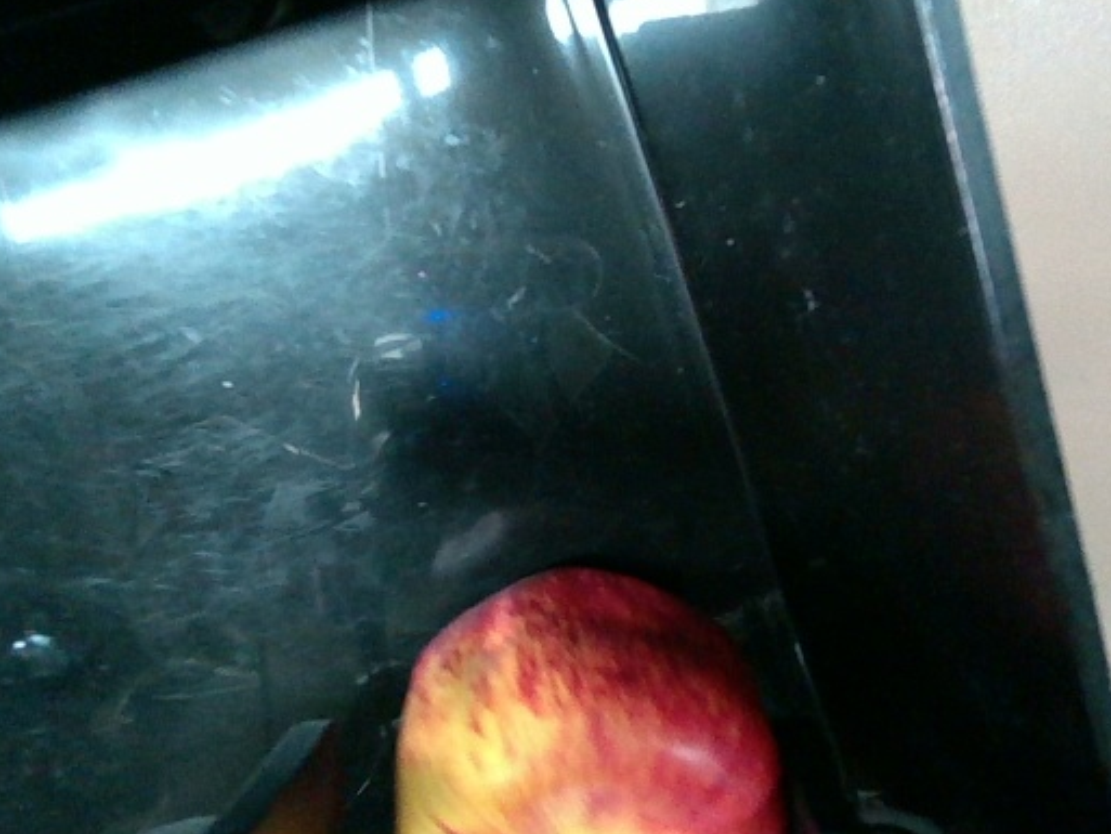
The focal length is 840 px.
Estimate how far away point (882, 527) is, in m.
0.131
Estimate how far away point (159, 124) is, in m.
0.155
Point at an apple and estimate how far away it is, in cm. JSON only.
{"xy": [585, 763], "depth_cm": 11.3}
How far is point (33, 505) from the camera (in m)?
0.164
